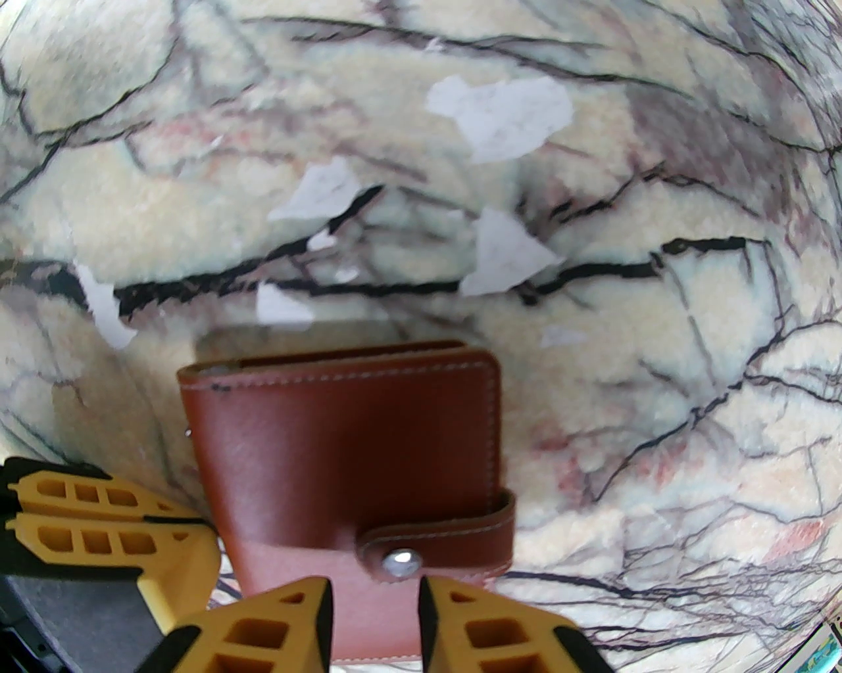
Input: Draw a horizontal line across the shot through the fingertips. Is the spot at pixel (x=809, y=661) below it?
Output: Yes.
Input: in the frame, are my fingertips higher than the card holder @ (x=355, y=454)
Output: No.
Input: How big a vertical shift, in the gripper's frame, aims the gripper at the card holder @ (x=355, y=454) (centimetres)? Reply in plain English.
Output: In the gripper frame, the vertical correction needed to align with the card holder is 1.6 centimetres up.
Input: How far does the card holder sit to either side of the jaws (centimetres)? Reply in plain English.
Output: Taken left-right from the claw, the card holder is located 0.8 centimetres left.
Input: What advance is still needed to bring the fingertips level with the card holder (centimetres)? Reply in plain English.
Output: Projected onto the approach axis, the distance from the fingertips to the card holder comes to 1.8 centimetres.
